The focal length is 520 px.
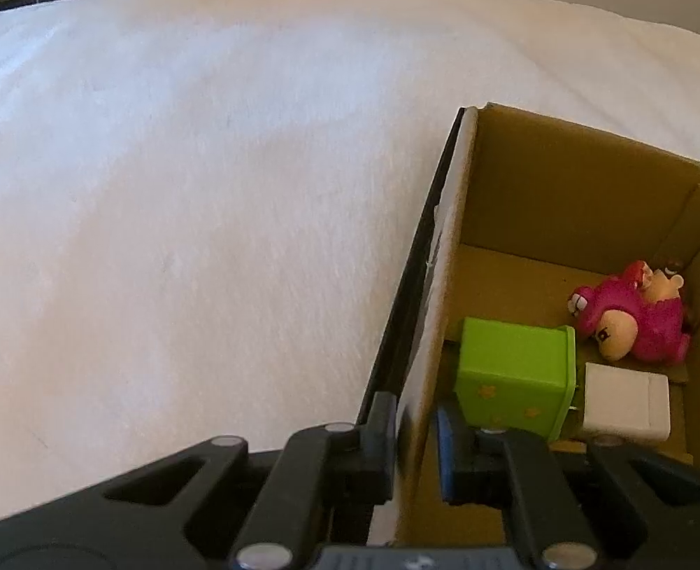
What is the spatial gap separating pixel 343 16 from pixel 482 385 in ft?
1.59

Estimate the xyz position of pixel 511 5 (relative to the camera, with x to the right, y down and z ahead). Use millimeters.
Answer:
(192, -351, 562)

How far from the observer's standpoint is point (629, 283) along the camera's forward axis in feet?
0.78

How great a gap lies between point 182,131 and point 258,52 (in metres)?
0.15

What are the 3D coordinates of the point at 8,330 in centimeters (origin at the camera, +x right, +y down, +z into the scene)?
(-22.3, 2.9, 28.5)

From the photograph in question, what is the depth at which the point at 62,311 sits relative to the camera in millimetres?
293

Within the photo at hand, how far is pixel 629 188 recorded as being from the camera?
0.23 metres

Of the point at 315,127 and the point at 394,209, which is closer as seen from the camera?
the point at 394,209

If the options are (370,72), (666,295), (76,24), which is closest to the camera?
(666,295)

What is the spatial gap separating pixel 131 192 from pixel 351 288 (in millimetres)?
188

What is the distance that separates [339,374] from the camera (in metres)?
0.26

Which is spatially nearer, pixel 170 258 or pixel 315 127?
pixel 170 258

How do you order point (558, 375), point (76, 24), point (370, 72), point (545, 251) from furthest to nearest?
point (76, 24) > point (370, 72) > point (545, 251) > point (558, 375)

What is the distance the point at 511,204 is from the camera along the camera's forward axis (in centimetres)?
26.2

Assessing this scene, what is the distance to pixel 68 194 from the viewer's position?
0.36 meters

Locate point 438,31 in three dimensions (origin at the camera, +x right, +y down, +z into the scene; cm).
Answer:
(8.9, -27.3, 50.9)

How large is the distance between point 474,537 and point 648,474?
0.441 ft

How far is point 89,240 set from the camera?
330mm

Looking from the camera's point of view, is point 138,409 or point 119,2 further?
point 119,2

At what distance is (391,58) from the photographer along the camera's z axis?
0.47m

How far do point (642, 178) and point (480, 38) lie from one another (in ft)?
1.12

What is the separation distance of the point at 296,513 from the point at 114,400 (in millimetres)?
221

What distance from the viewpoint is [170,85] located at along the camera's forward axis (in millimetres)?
457
